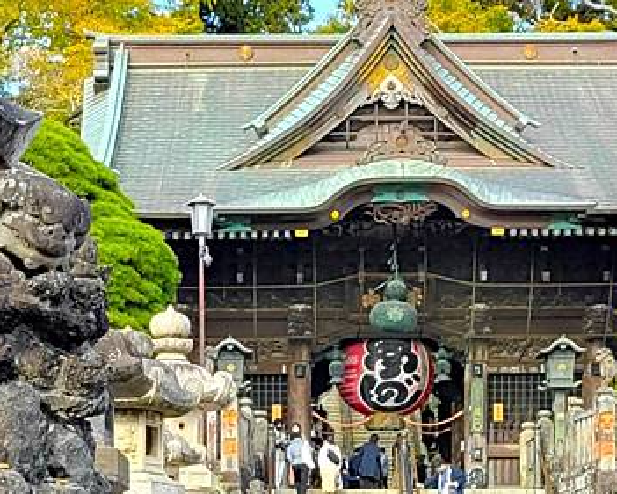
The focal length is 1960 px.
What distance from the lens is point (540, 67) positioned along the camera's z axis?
41456 millimetres

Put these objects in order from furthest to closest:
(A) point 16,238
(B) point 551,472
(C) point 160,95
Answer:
(C) point 160,95
(B) point 551,472
(A) point 16,238

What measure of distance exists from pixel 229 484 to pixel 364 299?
26.2ft

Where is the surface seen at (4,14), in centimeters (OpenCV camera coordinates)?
(-658, -502, 4260)

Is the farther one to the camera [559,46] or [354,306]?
[559,46]

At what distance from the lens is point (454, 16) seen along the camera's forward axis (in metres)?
50.4

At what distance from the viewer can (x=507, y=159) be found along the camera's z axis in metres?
36.3

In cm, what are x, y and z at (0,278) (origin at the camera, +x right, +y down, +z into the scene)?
(-142, 15, 903)

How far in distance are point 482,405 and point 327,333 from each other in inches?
123

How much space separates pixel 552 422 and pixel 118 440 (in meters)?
20.2

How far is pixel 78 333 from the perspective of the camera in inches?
369

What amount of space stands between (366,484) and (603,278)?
19.3 ft

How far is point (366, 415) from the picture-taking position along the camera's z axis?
3540 cm

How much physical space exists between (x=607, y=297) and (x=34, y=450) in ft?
90.5

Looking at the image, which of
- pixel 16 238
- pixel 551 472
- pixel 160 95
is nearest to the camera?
pixel 16 238

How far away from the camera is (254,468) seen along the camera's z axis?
102 ft

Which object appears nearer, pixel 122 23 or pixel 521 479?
pixel 521 479

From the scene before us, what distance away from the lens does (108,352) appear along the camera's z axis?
11.0 metres

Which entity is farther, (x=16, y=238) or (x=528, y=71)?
(x=528, y=71)

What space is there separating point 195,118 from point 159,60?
2.02 metres

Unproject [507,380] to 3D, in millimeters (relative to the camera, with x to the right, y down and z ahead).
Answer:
(3638, 2447, 35908)

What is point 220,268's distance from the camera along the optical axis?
3578cm

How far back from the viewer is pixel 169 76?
41516mm
